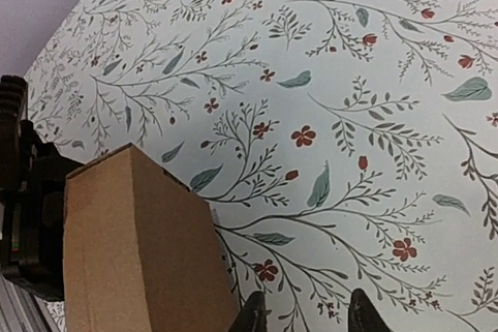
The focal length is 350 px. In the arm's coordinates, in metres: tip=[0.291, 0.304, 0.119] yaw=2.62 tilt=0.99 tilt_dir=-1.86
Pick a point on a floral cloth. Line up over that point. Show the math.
Floral cloth: pixel (379, 65)
Spot straight below the gripper: (368, 302)
Error right in the picture ≈ 0.023 m
Error up in the picture ≈ 0.163 m
Picture right, in the arm's axes = (cos(yaw), sin(yaw)) = (cos(2.62), sin(2.62)) = (-0.867, 0.498)
Picture up, in the arm's axes = (-sin(yaw), cos(yaw)) = (-0.498, -0.867)
Move = error right × picture right + error up × picture up = 0.023 × (-0.867, 0.498) + 0.163 × (-0.498, -0.867) = (-0.101, -0.130) m
Goal = tip + move = (0.291, 0.304) + (-0.101, -0.130) = (0.190, 0.174) m
Length of the move = √((-0.101)² + (-0.130)²) = 0.165 m
Lined up before moving (within 0.02 m)? 0.165 ≥ 0.02, so no
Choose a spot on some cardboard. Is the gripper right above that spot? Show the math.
Cardboard: pixel (152, 306)
Spot straight below the gripper: (368, 302)
Error right in the picture ≈ -0.070 m
Error up in the picture ≈ -0.005 m
Picture right, in the arm's axes = (cos(yaw), sin(yaw)) = (cos(2.62), sin(2.62)) = (-0.867, 0.498)
Picture up, in the arm's axes = (-sin(yaw), cos(yaw)) = (-0.498, -0.867)
Move = error right × picture right + error up × picture up = -0.070 × (-0.867, 0.498) + (-0.005) × (-0.498, -0.867) = (0.063, -0.031) m
Goal = tip + move = (0.291, 0.304) + (0.063, -0.031) = (0.354, 0.273) m
Length of the move = √(0.063² + (-0.031)²) = 0.070 m
Lined up (within 0.02 m)? 0.070 ≥ 0.02, so no
